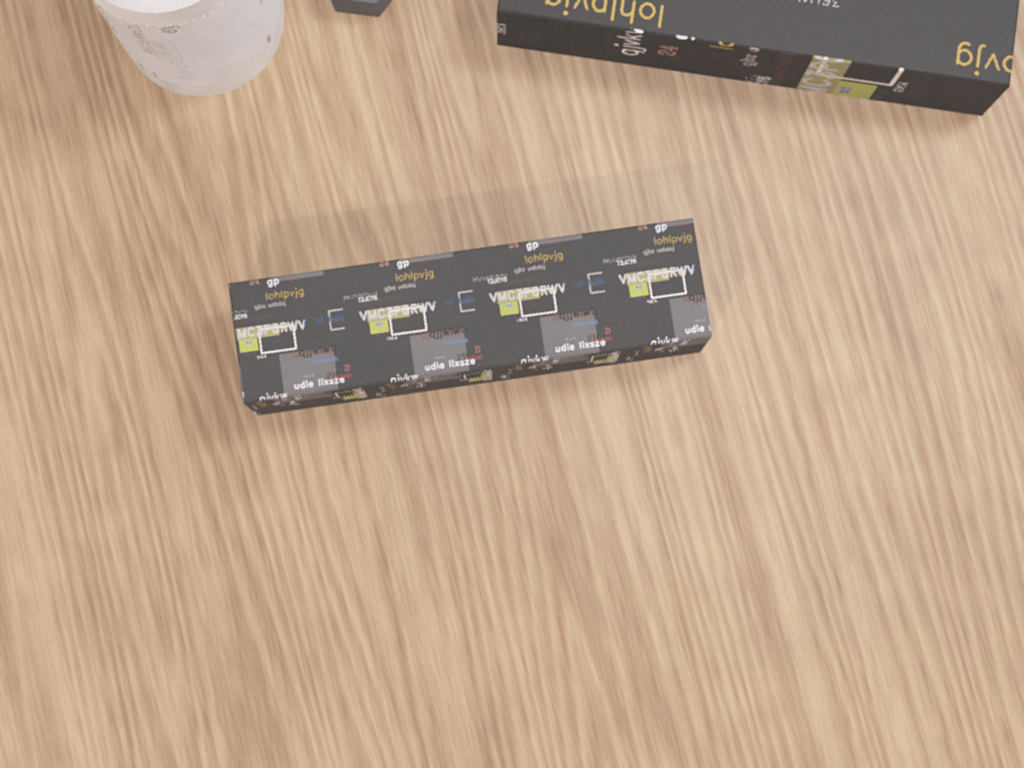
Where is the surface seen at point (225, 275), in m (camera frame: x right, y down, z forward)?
(-0.117, -0.044, 0.714)

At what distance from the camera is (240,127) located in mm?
722

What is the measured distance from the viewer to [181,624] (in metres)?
0.69

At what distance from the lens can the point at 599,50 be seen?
714 millimetres

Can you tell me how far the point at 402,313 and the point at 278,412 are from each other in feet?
0.24

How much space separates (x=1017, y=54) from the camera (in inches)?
28.66

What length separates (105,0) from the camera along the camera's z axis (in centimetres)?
62.5

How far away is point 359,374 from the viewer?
0.67m

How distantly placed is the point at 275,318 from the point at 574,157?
14.5 centimetres

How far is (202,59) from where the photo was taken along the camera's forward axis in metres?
0.68

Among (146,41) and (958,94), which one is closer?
(146,41)

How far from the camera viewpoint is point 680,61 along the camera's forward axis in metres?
0.71

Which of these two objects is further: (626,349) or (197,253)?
(197,253)

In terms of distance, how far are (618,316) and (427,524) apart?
0.12 meters

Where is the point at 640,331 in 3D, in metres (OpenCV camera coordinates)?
(0.049, -0.020, 0.668)

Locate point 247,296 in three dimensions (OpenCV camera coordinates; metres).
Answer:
(-0.102, -0.034, 0.669)

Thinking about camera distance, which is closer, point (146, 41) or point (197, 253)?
point (146, 41)

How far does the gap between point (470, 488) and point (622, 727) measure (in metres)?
0.11

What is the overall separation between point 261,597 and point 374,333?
11.8 centimetres

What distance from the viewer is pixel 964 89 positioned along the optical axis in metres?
0.69

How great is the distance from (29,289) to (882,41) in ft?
1.17
